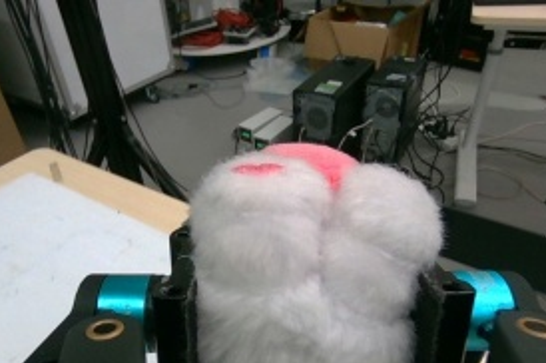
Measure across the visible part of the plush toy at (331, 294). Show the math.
Real size ≈ 4.2 cm
Edges: (198, 294), (415, 294)
Size in pixels = 415 - 198 = 217 px
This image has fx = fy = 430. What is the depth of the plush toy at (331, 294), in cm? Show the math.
Distance = focal length × real size / size in pixels = 430 × 4.2 / 217 = 8.3 cm
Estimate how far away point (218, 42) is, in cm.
276.0
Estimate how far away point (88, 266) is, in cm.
45.6
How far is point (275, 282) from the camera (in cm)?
7.7
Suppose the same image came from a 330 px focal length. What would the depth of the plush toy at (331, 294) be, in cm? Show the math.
Distance = focal length × real size / size in pixels = 330 × 4.2 / 217 = 6.4 cm
